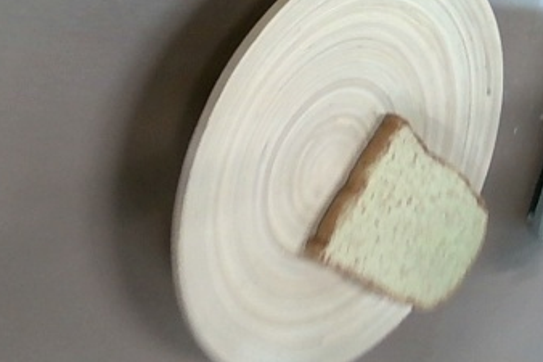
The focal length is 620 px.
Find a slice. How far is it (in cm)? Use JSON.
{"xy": [400, 230], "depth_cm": 45.6}
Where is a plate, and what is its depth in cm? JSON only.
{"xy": [386, 29], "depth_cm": 39.2}
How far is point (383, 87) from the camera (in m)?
0.424
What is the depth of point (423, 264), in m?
0.480
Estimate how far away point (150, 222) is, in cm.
36.6
